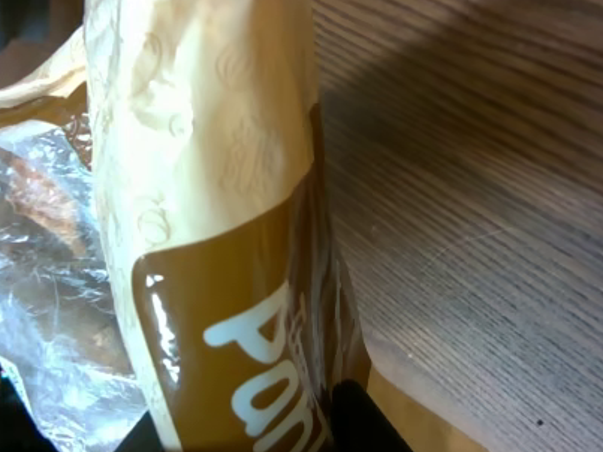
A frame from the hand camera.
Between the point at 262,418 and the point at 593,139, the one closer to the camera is the point at 262,418.
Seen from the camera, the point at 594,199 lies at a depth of 16 centimeters.
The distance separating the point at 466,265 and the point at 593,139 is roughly 6 centimeters.
